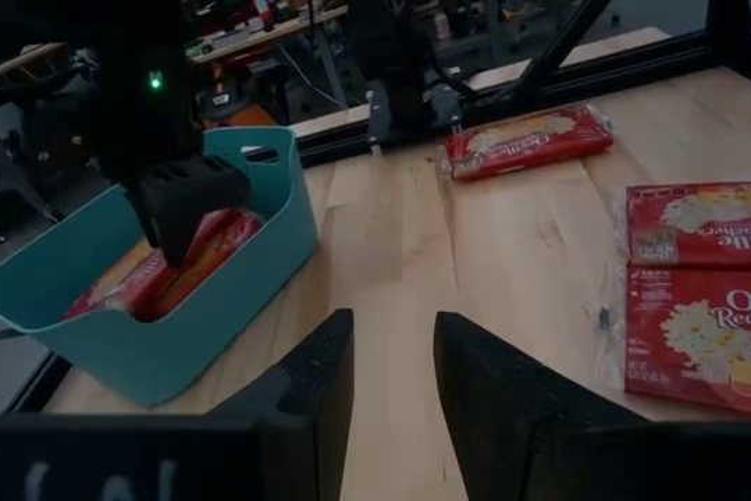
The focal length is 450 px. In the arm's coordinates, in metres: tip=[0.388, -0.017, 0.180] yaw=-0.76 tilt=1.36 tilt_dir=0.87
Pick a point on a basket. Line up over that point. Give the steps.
Basket: at (145, 359)
Going straight down, the gripper lands: below the image
Gap right in the image: about -0.212 m
Gap up in the image: about 0.157 m
Image right, in the arm's axes = (cos(yaw), sin(yaw)) = (cos(-0.76), sin(-0.76)) = (0.725, -0.689)
Image up, in the arm's axes = (-sin(yaw), cos(yaw)) = (0.689, 0.725)
Move = gap right * image right + gap up * image up = -0.212 * (0.725, -0.689) + 0.157 * (0.689, 0.725) = (-0.046, 0.260) m
Target = tip + move = (0.388, -0.017) + (-0.046, 0.260) = (0.342, 0.243) m
Length of the move = sqrt((-0.046)^2 + 0.260^2) = 0.264 m
Lined up before moving (within 0.02 m)? 0.264 >= 0.02, so no
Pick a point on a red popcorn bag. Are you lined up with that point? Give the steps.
Red popcorn bag: at (547, 138)
Going straight down, the gripper lands: below the image
Gap right in the image: about 0.158 m
Gap up in the image: about 0.386 m
Image right, in the arm's axes = (cos(yaw), sin(yaw)) = (cos(-0.76), sin(-0.76)) = (0.725, -0.689)
Image up, in the arm's axes = (-sin(yaw), cos(yaw)) = (0.689, 0.725)
Move = gap right * image right + gap up * image up = 0.158 * (0.725, -0.689) + 0.386 * (0.689, 0.725) = (0.381, 0.171) m
Target = tip + move = (0.388, -0.017) + (0.381, 0.171) = (0.769, 0.154) m
Length of the move = sqrt(0.381^2 + 0.171^2) = 0.418 m
Lined up (within 0.02 m)? 0.418 >= 0.02, so no
